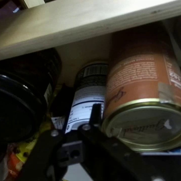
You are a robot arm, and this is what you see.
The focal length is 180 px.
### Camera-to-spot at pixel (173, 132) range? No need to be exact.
~6 in

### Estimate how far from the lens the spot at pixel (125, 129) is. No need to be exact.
~6 in

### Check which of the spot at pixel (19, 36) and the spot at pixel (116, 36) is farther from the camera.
The spot at pixel (116, 36)

